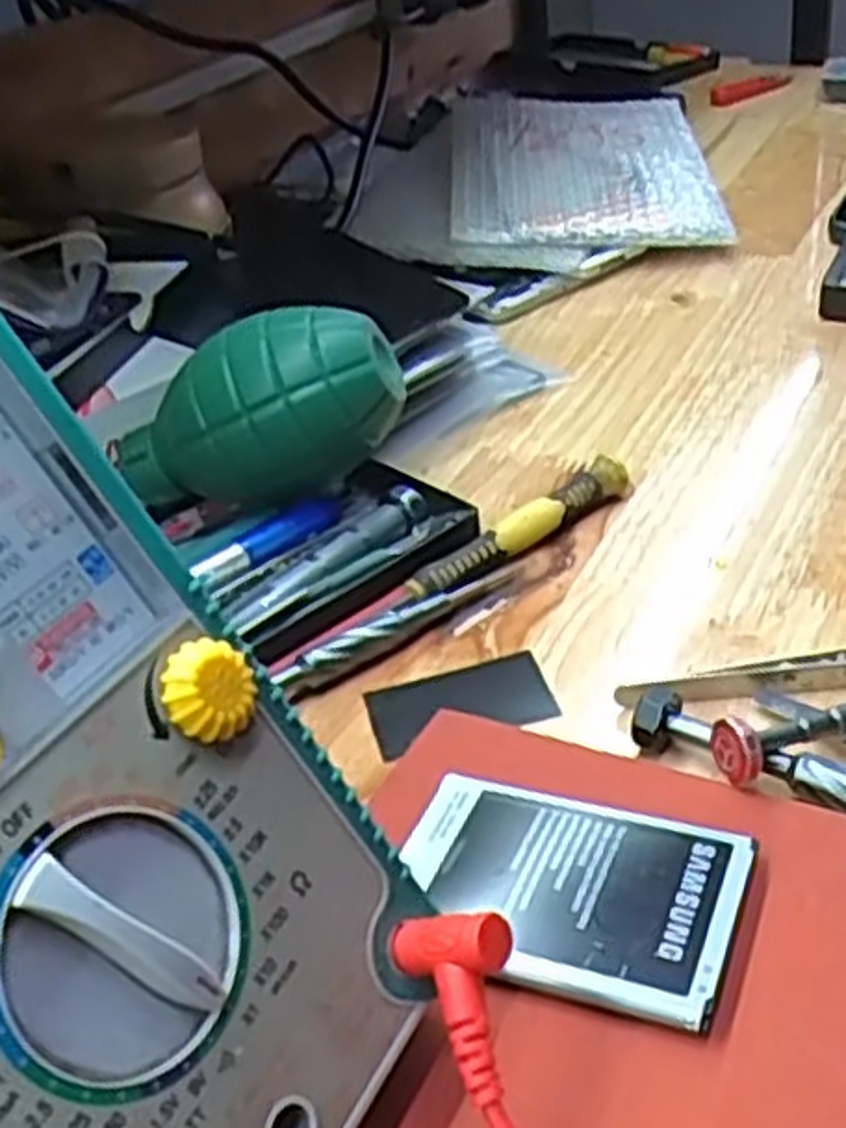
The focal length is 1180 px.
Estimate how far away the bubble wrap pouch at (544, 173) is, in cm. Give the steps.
Opposite edges: (355, 215), (734, 225)
Actual size ≈ 21.9 cm
Size in pixels = sqrt((734 - 355)^2 + (225 - 215)^2) = 379 px
Depth = focal length * actual size / size in pixels = 1180 * 21.9 / 379 = 68.2 cm
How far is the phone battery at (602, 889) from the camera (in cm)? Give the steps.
Opposite edges: (400, 848), (733, 938)
Actual size ≈ 7.9 cm
Size in pixels = sqrt((733 - 400)^2 + (938 - 848)^2) = 345 px
Depth = focal length * actual size / size in pixels = 1180 * 7.9 / 345 = 27.0 cm
